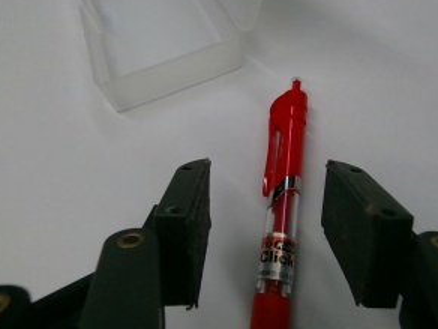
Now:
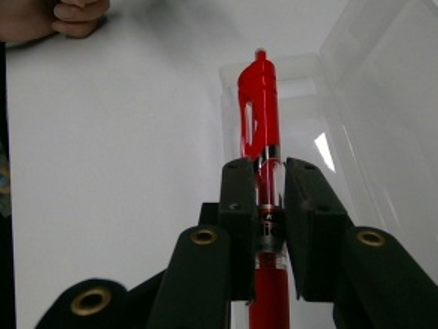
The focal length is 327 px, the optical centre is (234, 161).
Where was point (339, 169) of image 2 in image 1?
out of view
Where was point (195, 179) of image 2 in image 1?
[57, 0]
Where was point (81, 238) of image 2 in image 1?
out of view
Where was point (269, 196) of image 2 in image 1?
moved
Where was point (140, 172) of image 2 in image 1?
[6, 9]
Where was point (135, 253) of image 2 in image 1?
[9, 53]
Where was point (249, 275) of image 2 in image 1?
on the gripper
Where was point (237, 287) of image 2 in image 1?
on the gripper
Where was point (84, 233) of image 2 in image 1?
out of view
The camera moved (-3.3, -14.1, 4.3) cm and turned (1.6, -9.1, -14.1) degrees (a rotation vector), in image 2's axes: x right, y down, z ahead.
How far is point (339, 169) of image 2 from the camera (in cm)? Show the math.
Match in image 1: out of view, so can't triangulate
Depth: about 19.6 cm
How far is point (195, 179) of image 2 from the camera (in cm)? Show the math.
Match in image 1: (57, 0)
Lens distortion: small
With the camera's turn undone = (57, 0) rotated by (-1.6, 9.1, 14.1) degrees = (160, -9)
Shift in y = -9 - 179 = -188 px
Pixels from centre = -9 - 161 = -170 px
Depth = (focal length * move down - pixels from centre * move ahead) / shift = (327 * (-14.1) - (-170) * 4.3) / (-188) = (-4610.7 - (-731)) / (-188) = -3879.7 / (-188) = 20.6 cm
